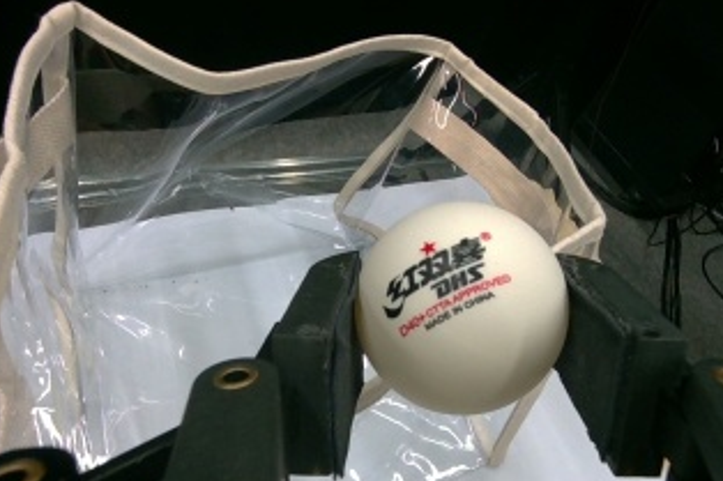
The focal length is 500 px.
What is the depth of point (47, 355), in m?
0.313
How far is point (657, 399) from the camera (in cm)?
7.4
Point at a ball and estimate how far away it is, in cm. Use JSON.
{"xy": [461, 302], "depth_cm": 8.3}
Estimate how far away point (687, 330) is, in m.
1.321
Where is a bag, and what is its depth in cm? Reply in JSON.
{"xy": [173, 178], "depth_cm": 30.8}
